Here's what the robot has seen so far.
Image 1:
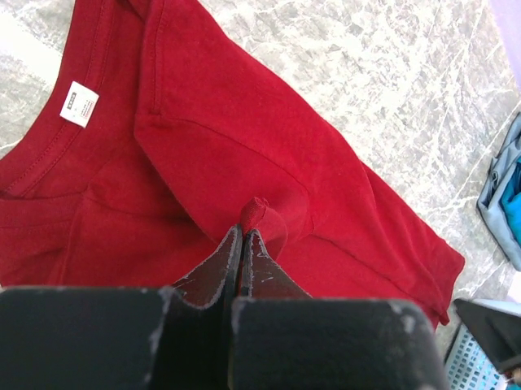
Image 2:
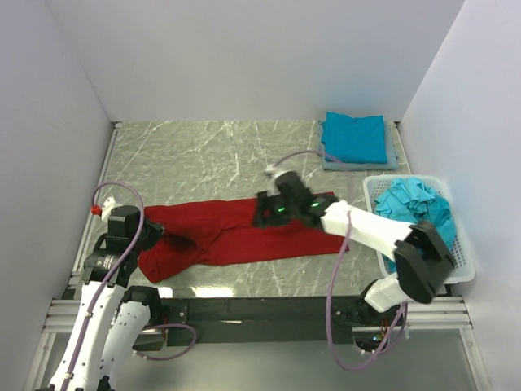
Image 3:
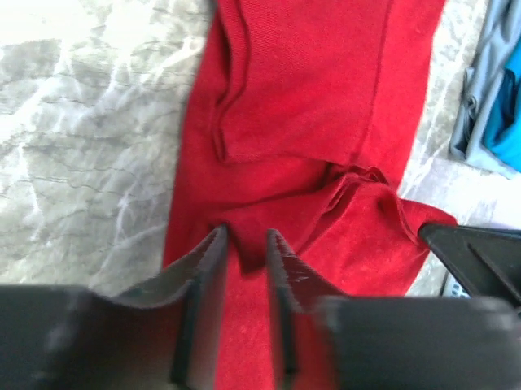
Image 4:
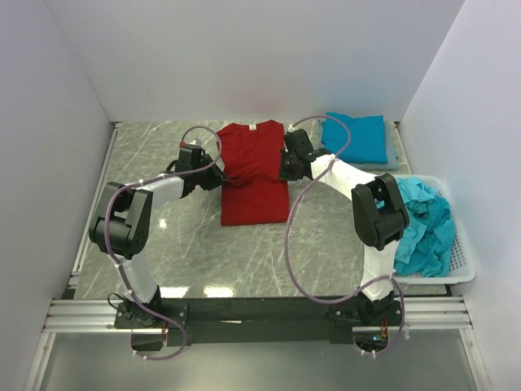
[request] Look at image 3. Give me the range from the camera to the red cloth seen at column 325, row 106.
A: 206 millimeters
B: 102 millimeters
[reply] A
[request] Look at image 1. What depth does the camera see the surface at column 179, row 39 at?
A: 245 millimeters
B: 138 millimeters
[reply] A
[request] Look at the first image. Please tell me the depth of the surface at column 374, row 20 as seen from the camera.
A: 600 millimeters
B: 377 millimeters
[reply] B
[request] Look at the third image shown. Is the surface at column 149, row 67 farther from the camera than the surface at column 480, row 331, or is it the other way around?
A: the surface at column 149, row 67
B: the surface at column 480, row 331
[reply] A
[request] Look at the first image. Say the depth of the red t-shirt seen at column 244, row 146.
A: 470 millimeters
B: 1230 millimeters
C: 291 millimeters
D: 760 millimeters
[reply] C
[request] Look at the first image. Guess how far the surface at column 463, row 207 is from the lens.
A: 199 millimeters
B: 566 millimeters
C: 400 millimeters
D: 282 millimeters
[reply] B
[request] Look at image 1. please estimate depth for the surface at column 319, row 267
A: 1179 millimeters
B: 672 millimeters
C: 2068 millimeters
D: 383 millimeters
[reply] D
